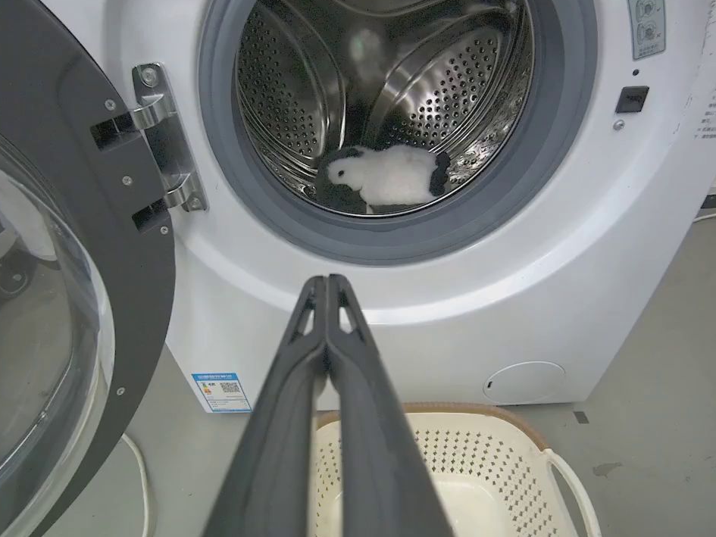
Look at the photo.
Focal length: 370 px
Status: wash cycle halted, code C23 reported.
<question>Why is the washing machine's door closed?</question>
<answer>It isn't closed; the door is open.</answer>
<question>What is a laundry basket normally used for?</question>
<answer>It is used for holding and carrying clothes.</answer>
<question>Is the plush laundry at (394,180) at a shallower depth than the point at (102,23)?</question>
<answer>nope</answer>
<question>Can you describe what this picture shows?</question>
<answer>A gripper points toward an open front-loading machine with a fluffy white and dark item in its metal drum, and a basket sits on the floor in front.</answer>
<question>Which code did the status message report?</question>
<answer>C23</answer>
